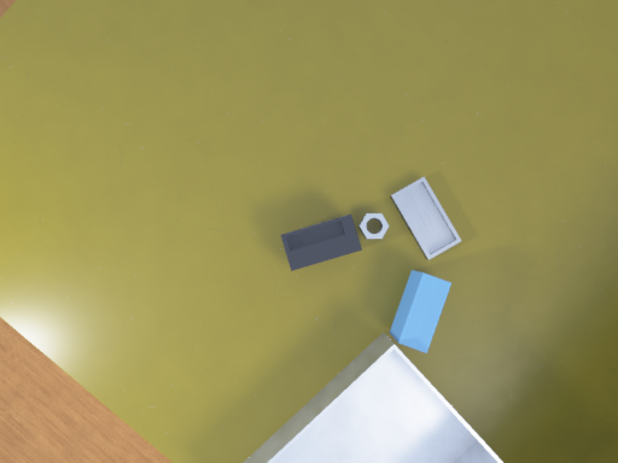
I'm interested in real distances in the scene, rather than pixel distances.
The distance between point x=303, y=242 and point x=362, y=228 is 10 cm.
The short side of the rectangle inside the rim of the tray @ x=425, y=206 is 5 cm.
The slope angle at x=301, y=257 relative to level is 0 degrees.
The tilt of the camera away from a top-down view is 2 degrees.
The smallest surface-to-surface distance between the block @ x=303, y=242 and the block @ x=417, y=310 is 9 cm.
